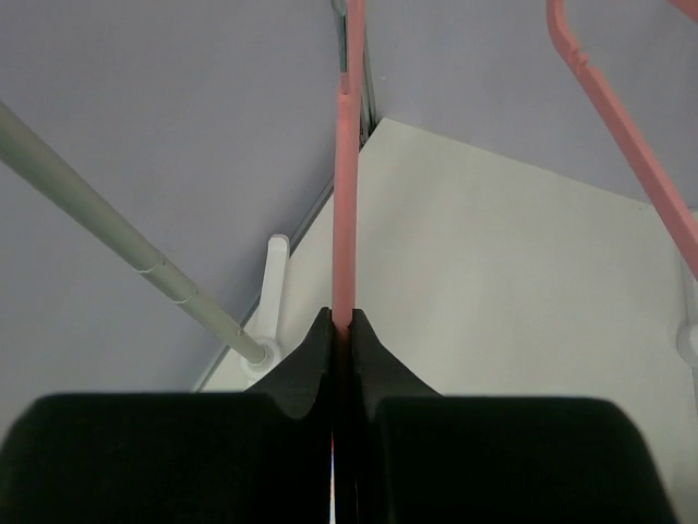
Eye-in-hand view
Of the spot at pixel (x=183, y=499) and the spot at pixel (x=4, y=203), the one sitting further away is the spot at pixel (x=4, y=203).
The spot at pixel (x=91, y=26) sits 12 inches from the camera.
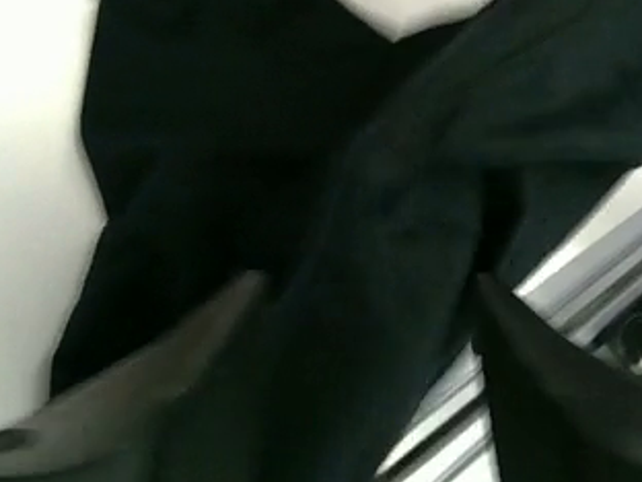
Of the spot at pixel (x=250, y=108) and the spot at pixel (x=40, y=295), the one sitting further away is the spot at pixel (x=250, y=108).
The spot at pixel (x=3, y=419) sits 16 inches from the camera.
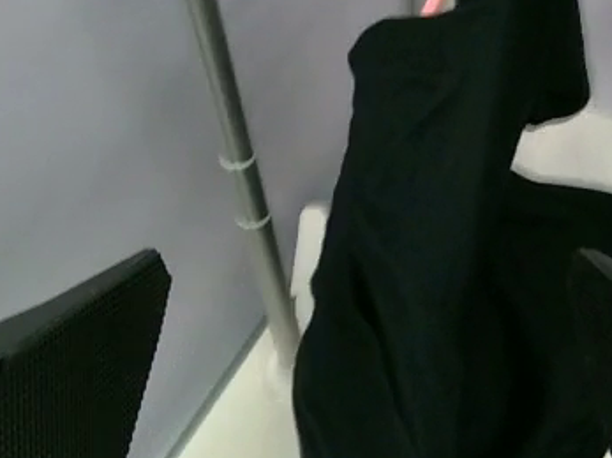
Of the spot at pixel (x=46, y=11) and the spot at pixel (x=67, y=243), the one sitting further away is the spot at pixel (x=67, y=243).
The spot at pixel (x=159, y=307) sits 6 inches from the camera.
